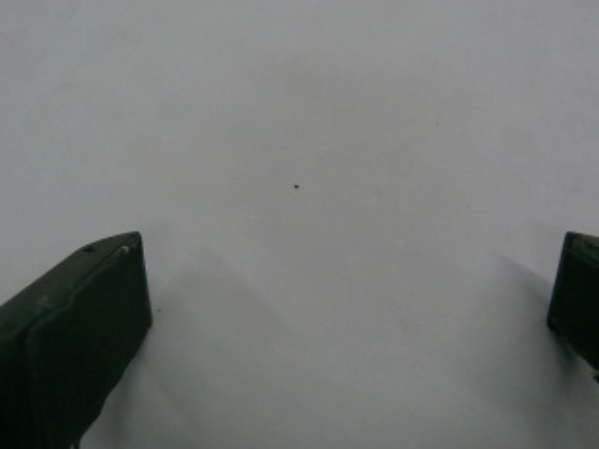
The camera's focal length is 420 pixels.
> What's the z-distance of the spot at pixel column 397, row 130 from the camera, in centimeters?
11.9 centimeters
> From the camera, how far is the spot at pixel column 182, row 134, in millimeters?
121 millimeters
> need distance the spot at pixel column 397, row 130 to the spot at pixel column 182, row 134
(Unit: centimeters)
6.2 centimeters
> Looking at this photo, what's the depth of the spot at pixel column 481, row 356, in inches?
3.6 inches
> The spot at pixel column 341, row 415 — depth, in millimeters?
88 millimeters
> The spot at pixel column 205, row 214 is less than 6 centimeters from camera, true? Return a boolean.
false
